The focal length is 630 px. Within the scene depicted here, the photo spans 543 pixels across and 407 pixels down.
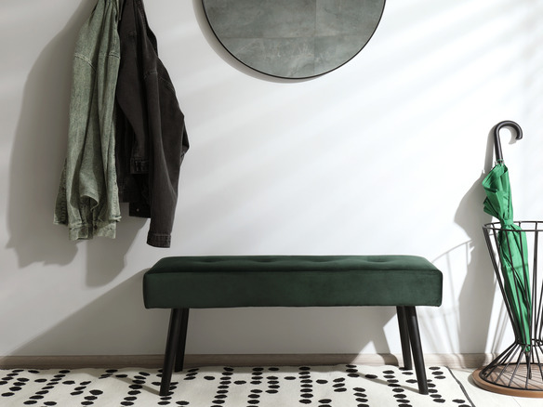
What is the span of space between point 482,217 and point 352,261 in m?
0.64

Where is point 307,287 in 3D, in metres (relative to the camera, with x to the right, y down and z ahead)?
(0.13, 0.31, 2.30)

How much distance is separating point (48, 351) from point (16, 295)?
0.92ft

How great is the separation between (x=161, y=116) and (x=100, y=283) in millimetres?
771

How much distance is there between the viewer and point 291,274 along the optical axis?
2300 mm

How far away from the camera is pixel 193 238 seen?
8.81 feet

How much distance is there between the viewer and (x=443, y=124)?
262 cm

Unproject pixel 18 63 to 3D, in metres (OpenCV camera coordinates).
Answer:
(-1.06, -0.59, 2.69)

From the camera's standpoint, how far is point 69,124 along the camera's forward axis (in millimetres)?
2521

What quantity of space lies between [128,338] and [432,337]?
1.30 metres

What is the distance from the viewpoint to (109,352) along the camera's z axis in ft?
8.95

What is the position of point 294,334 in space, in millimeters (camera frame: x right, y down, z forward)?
(98, 557, 2684)

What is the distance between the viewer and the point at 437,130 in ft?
8.61

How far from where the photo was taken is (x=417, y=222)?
2648mm

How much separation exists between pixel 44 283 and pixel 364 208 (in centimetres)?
140

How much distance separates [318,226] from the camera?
266cm

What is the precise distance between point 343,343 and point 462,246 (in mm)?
651

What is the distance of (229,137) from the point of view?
2661mm
